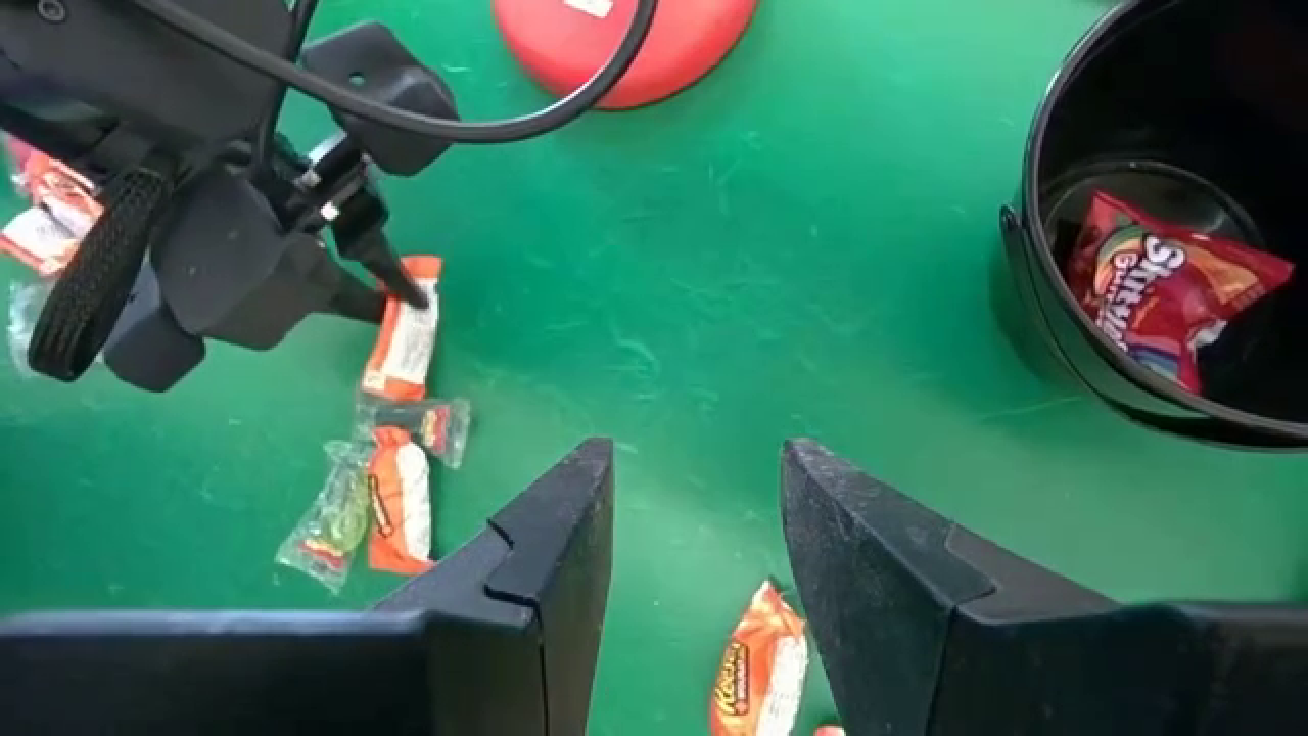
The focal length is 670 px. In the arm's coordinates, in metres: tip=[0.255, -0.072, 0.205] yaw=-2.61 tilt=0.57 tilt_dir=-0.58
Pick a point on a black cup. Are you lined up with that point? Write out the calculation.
Black cup: at (1206, 113)
Going straight down, the gripper lands at: (801, 467)
Offset right in the image ≈ 0.165 m
Offset up in the image ≈ 0.140 m
Image right, in the arm's axes = (cos(yaw), sin(yaw)) = (cos(-2.61), sin(-2.61)) = (-0.862, -0.507)
Image up, in the arm's axes = (-sin(yaw), cos(yaw)) = (0.507, -0.862)
Move = offset right * image right + offset up * image up = 0.165 * (-0.862, -0.507) + 0.140 * (0.507, -0.862) = (-0.071, -0.204) m
New position = tip + move = (0.255, -0.072) + (-0.071, -0.204) = (0.184, -0.276) m
Length of the move = sqrt((-0.071)^2 + (-0.204)^2) = 0.216 m
Lined up (within 0.02 m)? 0.216 >= 0.02, so no
